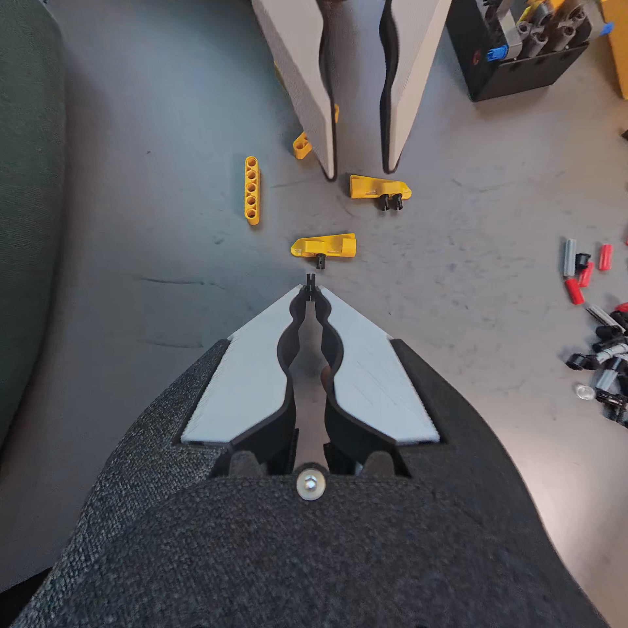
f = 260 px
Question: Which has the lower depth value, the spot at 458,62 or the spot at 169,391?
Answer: the spot at 169,391

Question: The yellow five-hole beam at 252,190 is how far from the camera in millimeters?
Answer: 162 mm

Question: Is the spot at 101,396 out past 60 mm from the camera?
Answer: yes

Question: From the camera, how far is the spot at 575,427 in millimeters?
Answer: 156 mm

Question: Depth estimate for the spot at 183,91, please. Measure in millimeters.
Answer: 169 mm

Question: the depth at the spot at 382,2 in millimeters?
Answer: 181 mm

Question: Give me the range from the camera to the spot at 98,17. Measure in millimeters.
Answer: 172 mm

